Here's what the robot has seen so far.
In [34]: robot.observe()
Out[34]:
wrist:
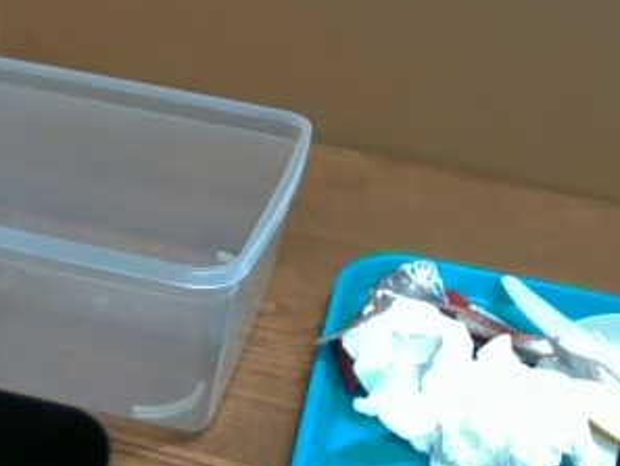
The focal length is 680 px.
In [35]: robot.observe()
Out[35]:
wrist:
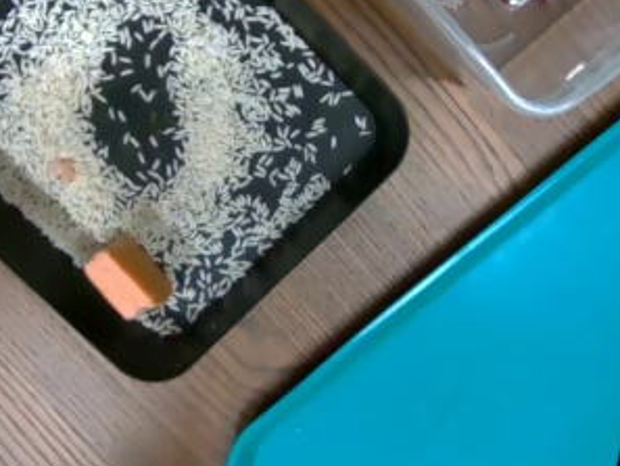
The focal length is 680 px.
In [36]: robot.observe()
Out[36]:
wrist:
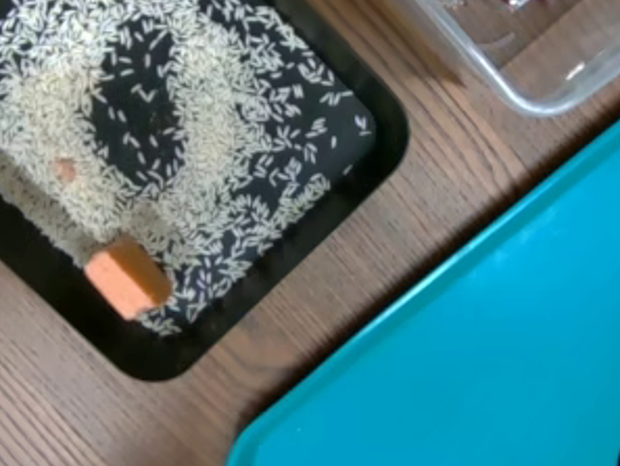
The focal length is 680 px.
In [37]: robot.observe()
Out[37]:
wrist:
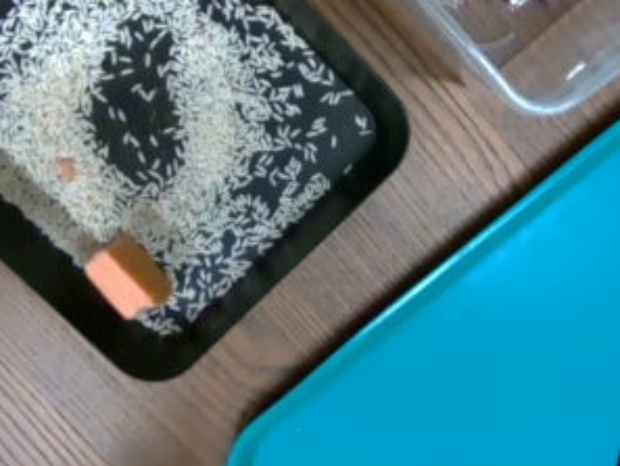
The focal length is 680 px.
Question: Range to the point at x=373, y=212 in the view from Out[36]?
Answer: Around 36.1 cm.

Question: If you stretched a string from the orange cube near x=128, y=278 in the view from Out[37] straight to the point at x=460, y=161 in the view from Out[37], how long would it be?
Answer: Around 17.9 cm.

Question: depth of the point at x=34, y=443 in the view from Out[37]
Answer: Around 37.8 cm.

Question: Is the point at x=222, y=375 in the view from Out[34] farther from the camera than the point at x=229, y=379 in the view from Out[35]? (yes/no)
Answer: No.

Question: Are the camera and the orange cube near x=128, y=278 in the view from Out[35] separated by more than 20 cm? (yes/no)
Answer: Yes.

